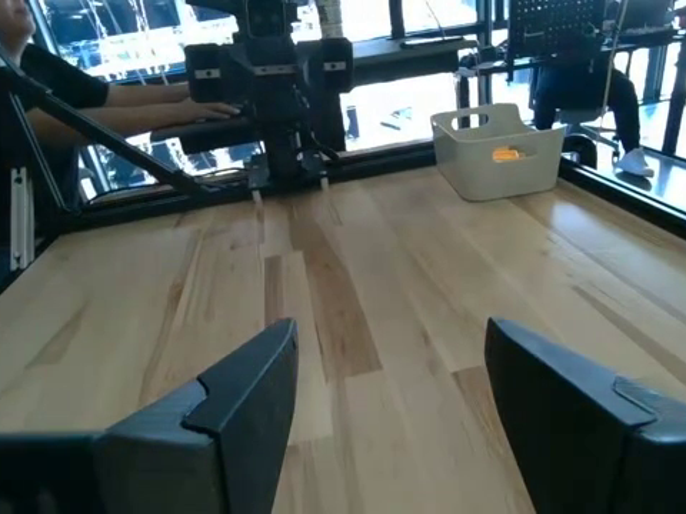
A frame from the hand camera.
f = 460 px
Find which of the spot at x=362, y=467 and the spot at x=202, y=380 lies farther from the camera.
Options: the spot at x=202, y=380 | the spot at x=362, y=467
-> the spot at x=362, y=467
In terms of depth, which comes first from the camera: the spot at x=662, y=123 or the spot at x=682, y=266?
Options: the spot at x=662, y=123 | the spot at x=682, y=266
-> the spot at x=682, y=266
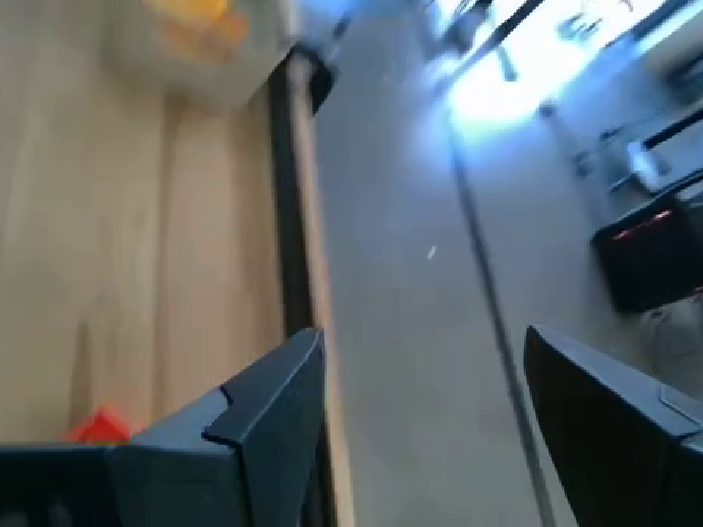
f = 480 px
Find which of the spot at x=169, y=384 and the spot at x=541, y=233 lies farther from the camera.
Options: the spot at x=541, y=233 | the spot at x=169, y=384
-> the spot at x=541, y=233
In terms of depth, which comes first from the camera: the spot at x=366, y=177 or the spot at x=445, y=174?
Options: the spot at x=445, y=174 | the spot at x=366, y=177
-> the spot at x=366, y=177
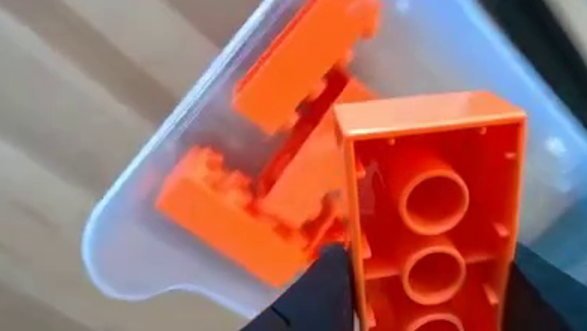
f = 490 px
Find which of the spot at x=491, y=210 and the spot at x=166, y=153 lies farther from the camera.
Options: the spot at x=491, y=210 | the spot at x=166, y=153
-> the spot at x=166, y=153
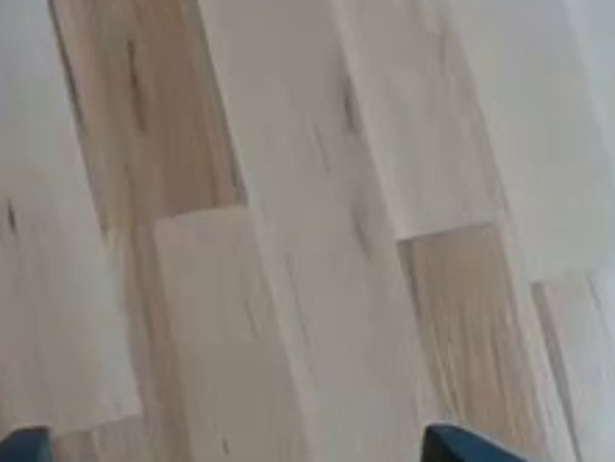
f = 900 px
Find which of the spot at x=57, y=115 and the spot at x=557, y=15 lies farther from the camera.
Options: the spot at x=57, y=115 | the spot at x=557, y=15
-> the spot at x=557, y=15
